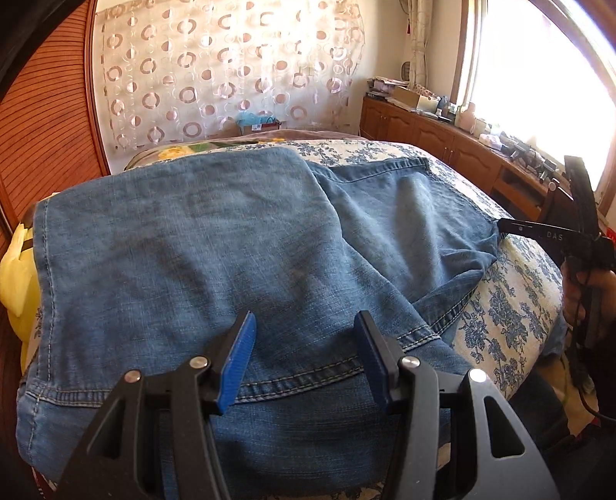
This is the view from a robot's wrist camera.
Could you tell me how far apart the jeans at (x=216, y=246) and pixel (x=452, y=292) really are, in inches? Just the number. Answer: 6.5
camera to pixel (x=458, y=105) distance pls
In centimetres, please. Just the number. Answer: 130.5
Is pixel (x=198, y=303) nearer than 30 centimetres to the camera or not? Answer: Yes
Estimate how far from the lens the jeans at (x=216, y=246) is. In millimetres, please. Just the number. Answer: 142
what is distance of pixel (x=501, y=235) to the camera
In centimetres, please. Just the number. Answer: 24.2
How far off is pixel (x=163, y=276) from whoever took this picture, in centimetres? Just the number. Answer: 12.1
